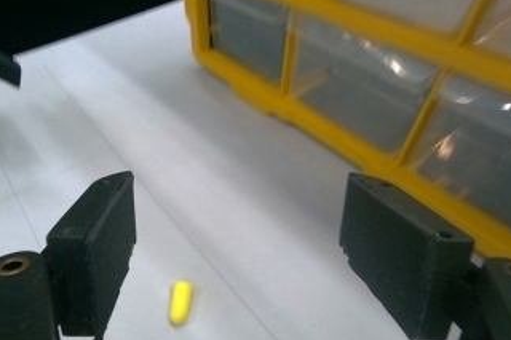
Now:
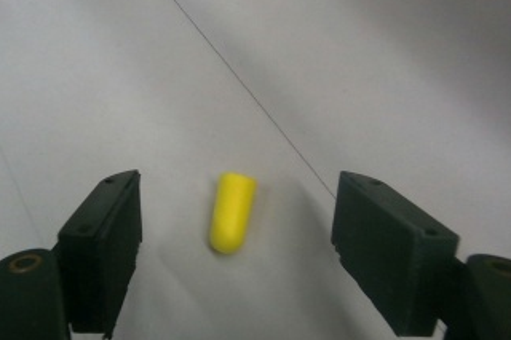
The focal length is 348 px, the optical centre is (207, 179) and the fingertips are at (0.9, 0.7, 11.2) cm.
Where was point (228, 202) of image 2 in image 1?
[179, 295]
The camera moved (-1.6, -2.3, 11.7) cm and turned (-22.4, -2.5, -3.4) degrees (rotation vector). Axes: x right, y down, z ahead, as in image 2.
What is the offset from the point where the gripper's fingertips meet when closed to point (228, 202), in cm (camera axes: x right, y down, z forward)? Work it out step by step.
Match in image 1: (179, 295)
Lens distortion: small
Without the rotation = (179, 295) rotated by (22.4, 2.5, 3.4) degrees = (193, 154)
Parallax in y = 154 − 202 = -48 px
Pixels from centre = 154 − 179 = -25 px
Depth = (focal length × move down − pixels from centre × move ahead) / parallax = (348 × (-2.3) − (-25) × 11.7) / (-48) = (-800.4 − (-292.5)) / (-48) = -507.9 / (-48) = 10.6 cm
Right of the camera = (x − centre x) × depth / focal length = (228 − 207) × 10.6 / 348 = 0.6 cm
Down from the camera = (y − centre y) × depth / focal length = (202 − 179) × 10.6 / 348 = 0.7 cm
Offset = (right, down, depth) − fingertips = (0.6, 0.7, 10.6) − (0.9, 0.7, 11.2) = (-0.3, 0.0, -0.6) cm
Would the fingertips close on that exact spot? yes
